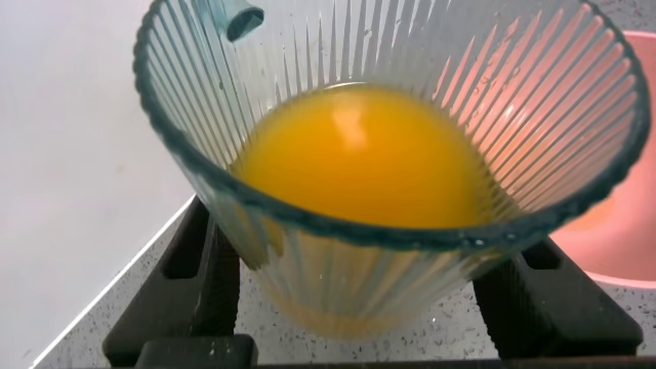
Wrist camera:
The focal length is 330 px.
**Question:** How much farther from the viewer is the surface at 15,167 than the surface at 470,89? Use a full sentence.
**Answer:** Along the optical axis, the surface at 15,167 lies beyond the surface at 470,89 by 0.119 m.

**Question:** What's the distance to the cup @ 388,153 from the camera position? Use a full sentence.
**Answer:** The cup @ 388,153 has a depth from the camera of 0.113 m.

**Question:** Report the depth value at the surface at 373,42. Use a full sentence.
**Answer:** The camera is separated from the surface at 373,42 by 0.114 m.

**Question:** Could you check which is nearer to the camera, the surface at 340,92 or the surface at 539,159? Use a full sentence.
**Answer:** In the depth comparison of the surface at 340,92 and the surface at 539,159, the closer one is the surface at 539,159.

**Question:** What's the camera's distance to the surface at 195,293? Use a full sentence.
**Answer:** From where the picture was taken, the surface at 195,293 is about 0.070 m away.

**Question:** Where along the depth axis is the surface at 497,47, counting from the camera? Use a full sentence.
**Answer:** The distance between the lens and the surface at 497,47 is 0.092 m.

